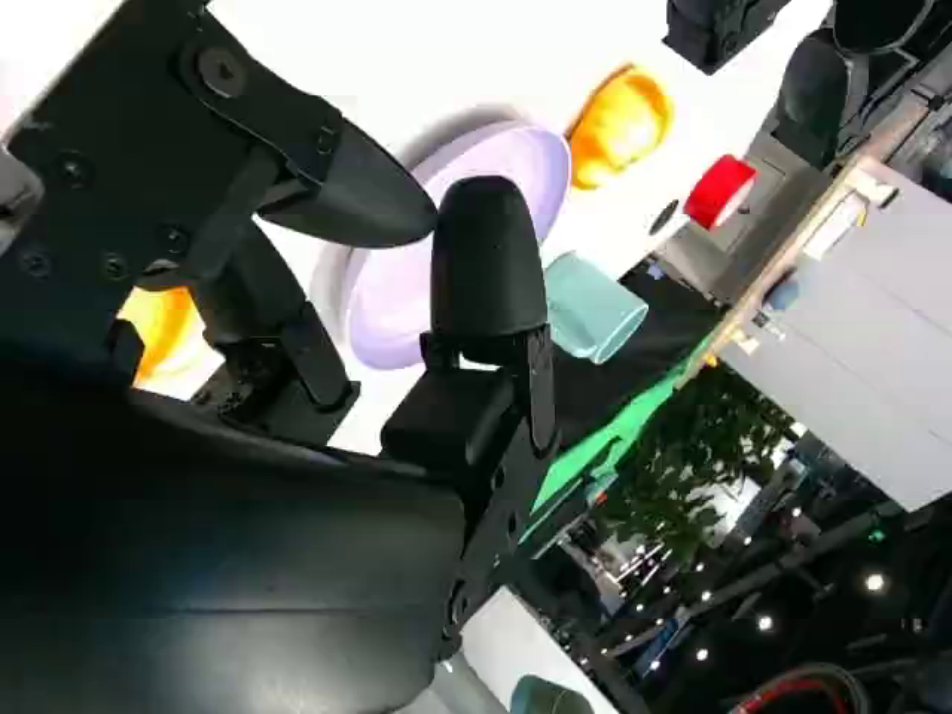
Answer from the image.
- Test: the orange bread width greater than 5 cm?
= yes
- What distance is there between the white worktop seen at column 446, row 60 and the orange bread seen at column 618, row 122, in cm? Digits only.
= 17.0
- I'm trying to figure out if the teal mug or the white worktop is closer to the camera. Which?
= white worktop
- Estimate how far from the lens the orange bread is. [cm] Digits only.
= 40.4
